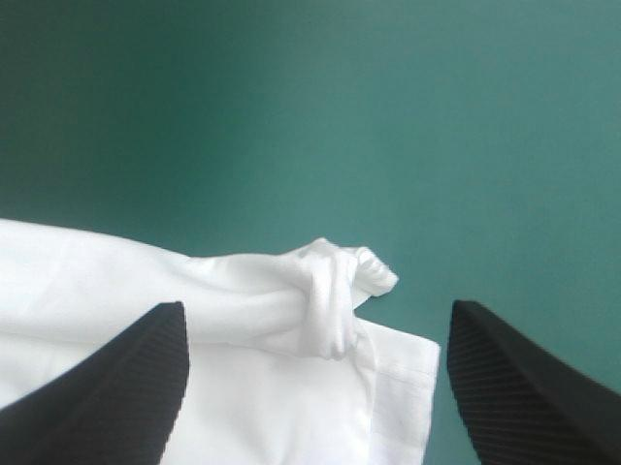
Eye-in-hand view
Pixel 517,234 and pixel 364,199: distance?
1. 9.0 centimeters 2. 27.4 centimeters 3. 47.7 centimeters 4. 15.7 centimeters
1. 9.0 centimeters
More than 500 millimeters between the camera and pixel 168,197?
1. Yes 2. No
2. No
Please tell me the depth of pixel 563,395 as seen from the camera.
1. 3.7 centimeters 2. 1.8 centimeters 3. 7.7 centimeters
3. 7.7 centimeters
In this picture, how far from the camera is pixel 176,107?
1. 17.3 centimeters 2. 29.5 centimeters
2. 29.5 centimeters
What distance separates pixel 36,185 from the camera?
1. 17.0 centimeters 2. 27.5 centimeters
2. 27.5 centimeters
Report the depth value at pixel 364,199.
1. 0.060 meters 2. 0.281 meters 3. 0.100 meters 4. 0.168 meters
2. 0.281 meters
